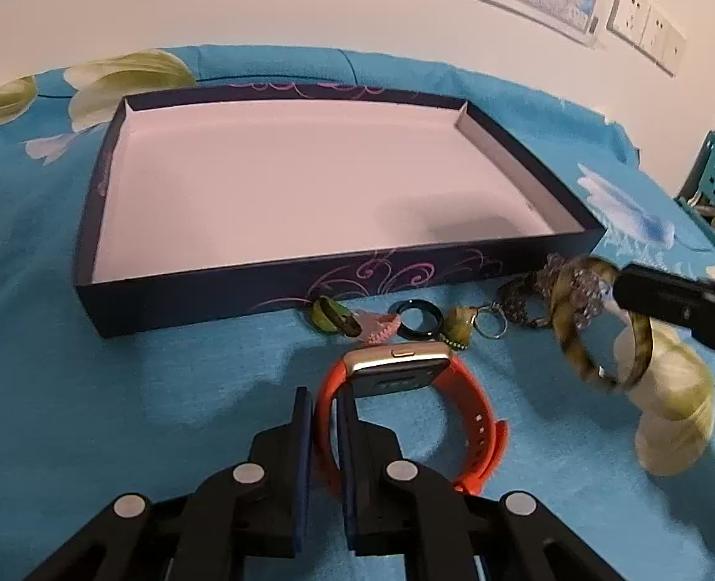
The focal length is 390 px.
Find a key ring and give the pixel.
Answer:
(465, 326)

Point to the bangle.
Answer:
[568, 346]

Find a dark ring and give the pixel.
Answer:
(417, 319)

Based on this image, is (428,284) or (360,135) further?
(360,135)

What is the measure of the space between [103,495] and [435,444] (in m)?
0.120

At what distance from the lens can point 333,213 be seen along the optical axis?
21.0 centimetres

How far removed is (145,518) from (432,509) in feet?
0.183

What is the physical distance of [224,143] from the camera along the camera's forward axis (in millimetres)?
237

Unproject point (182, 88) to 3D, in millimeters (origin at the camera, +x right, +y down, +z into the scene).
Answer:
(-121, -146, 228)

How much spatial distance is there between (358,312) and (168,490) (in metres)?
0.104

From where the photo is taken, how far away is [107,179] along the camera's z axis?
0.164m

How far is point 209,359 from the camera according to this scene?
138 mm

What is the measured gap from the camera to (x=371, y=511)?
0.229 feet

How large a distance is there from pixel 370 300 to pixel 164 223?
112 mm

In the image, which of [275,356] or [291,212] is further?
[291,212]

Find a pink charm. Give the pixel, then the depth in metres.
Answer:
(380, 327), 0.161 metres

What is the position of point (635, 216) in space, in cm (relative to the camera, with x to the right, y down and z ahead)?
(29.7, -7.9, 32.7)

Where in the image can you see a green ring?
(332, 316)

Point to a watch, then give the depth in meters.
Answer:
(468, 415), 0.141 meters

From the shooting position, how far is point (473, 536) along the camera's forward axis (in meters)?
0.063

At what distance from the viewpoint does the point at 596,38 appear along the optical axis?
374 millimetres

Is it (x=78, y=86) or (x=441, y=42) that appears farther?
(x=441, y=42)

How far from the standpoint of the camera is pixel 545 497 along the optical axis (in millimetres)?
127
